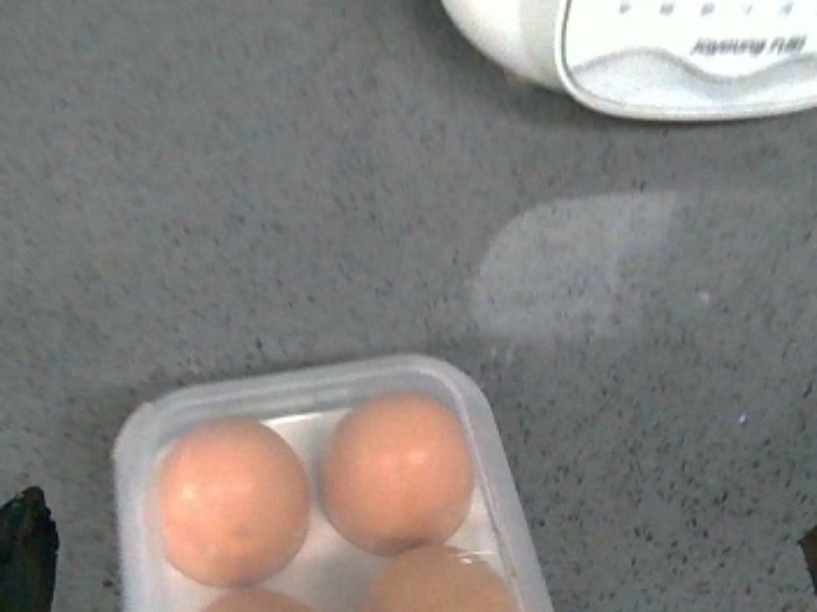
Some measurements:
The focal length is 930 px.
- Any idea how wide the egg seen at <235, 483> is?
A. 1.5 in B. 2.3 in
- A. 1.5 in
